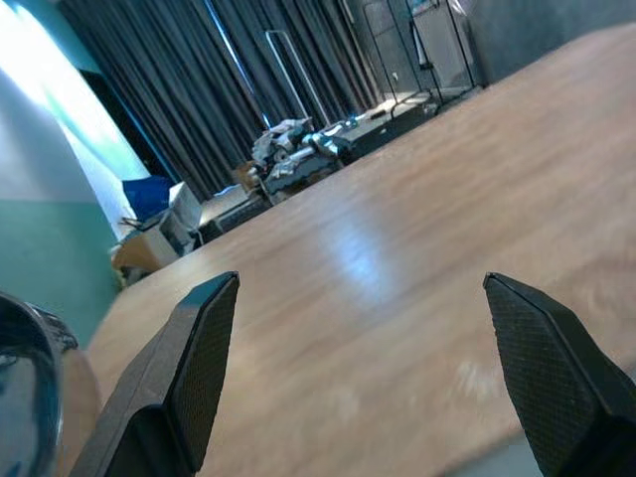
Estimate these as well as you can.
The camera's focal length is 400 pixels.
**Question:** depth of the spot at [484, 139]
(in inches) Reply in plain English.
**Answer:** The distance between the camera and the spot at [484, 139] comes out to 21.7 inches.

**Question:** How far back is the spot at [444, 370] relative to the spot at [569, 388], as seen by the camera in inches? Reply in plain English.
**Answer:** Seen from the camera, the spot at [444, 370] lies further off than the spot at [569, 388] by about 6.8 inches.

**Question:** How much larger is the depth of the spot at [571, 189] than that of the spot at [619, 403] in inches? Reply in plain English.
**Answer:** The depth of the spot at [571, 189] minus the depth of the spot at [619, 403] comes out to 11.3 inches.

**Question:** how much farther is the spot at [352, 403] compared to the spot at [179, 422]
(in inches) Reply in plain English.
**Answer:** The additional distance from the camera to the spot at [352, 403], beyond the spot at [179, 422], is 7.4 inches.

